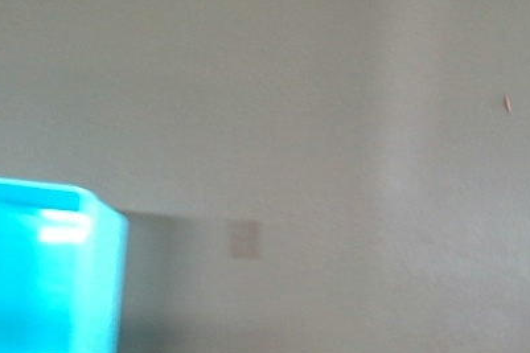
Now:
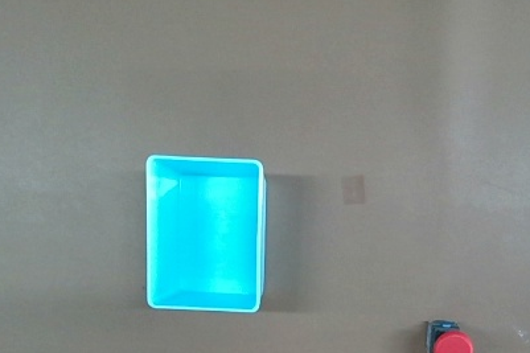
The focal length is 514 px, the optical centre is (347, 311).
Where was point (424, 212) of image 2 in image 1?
[341, 275]
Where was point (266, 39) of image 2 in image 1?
[136, 30]
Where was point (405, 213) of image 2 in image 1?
[314, 275]
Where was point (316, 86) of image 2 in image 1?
[201, 97]
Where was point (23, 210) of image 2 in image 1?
out of view
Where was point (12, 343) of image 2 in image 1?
out of view
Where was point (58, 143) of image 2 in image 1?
out of view
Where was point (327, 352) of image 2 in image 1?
out of view
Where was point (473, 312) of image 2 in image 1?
out of view
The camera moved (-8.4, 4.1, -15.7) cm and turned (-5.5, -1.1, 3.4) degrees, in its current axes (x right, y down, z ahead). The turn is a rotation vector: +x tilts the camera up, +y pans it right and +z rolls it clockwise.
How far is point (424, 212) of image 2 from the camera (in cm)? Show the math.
In image 1: (341, 275)
Lens distortion: small
Without the rotation = (341, 275) rotated by (5.5, 1.1, -3.4) degrees = (347, 225)
Disparity in x = 347 - 424 = -77 px
Pixels from centre = 347 - 347 = 0 px
Depth = (focal length * move right - pixels from centre * move ahead) / disparity = (514 * (-8.4) - 0 * (-15.7)) / (-77) = (-4317.6 - 0) / (-77) = -4317.6 / (-77) = 56.1 cm
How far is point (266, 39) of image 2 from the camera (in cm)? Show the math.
In image 1: (136, 30)
Lens distortion: small
Without the rotation = (136, 30) rotated by (5.5, 1.1, -3.4) degrees = (117, -21)
Disparity in x = 117 - 266 = -149 px
Pixels from centre = 117 - 347 = -230 px
Depth = (focal length * move right - pixels from centre * move ahead) / disparity = (514 * (-8.4) - (-230) * (-15.7)) / (-149) = (-4317.6 - 3611) / (-149) = -7928.6 / (-149) = 53.2 cm
